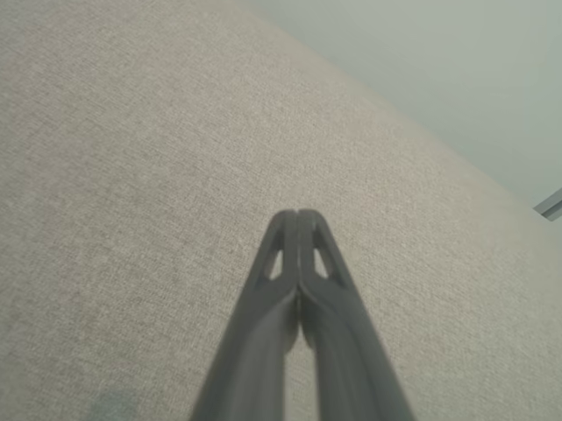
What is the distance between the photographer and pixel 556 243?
1.536 feet

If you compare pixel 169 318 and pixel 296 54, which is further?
pixel 296 54

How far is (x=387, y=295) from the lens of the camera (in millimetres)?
254

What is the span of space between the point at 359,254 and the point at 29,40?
21.9 cm

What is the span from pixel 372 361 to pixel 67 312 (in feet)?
0.446

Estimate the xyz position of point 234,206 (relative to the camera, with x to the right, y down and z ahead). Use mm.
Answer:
(-24, -2, 233)

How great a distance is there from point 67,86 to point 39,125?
0.111 ft

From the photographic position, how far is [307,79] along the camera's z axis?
0.385 meters

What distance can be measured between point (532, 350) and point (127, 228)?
284mm

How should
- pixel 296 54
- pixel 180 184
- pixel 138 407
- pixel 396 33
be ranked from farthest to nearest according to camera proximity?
pixel 396 33 → pixel 296 54 → pixel 180 184 → pixel 138 407

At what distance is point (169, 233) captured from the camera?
0.665ft

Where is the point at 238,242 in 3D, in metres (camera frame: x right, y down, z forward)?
(-0.021, 0.016, 0.221)

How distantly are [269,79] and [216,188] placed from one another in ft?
0.475

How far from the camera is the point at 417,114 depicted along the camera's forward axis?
2.623 ft

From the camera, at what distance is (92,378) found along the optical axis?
0.157 m

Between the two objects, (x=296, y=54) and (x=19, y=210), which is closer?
(x=19, y=210)

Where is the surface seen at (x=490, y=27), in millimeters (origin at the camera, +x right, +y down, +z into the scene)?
(347, -304, 673)

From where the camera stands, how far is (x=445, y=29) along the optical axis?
0.691 m

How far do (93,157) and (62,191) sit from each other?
25 mm

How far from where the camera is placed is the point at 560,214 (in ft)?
2.789

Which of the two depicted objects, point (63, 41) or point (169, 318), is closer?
point (169, 318)

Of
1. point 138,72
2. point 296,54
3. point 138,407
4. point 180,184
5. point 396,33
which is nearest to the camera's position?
point 138,407

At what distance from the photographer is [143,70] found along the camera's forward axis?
262 mm
